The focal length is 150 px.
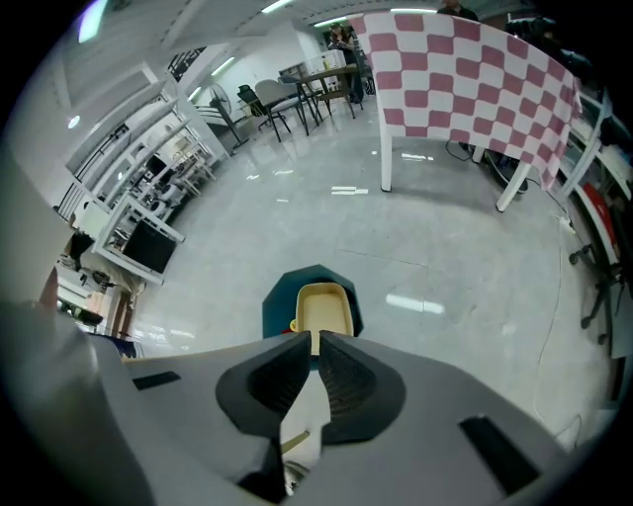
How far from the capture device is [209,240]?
3.620 ft

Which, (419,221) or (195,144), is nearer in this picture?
(419,221)

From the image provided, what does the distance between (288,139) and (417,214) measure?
1.916m

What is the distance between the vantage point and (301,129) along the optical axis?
1.746 metres

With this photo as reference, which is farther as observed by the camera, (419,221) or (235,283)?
(235,283)

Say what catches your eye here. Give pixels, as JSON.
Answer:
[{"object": "beige container", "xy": [323, 308]}, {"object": "teal trash bin", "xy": [279, 295]}]

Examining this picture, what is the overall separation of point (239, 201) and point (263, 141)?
5.331 feet

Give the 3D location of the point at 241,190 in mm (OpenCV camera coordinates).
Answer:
(-751, -673, 1325)

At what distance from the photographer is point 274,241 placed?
0.847 metres

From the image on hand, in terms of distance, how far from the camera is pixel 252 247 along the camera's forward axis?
882 mm

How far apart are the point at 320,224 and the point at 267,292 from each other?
451 mm

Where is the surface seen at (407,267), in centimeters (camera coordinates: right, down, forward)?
(38.2, 4.3, 56.3)

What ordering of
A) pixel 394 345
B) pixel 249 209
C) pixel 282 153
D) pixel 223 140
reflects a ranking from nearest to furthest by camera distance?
1. pixel 394 345
2. pixel 249 209
3. pixel 282 153
4. pixel 223 140

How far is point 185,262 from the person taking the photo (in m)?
1.098

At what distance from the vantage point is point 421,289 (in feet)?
1.672

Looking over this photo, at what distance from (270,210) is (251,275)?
48.6 centimetres

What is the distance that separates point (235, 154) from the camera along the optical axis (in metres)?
2.212

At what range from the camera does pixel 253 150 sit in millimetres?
1924
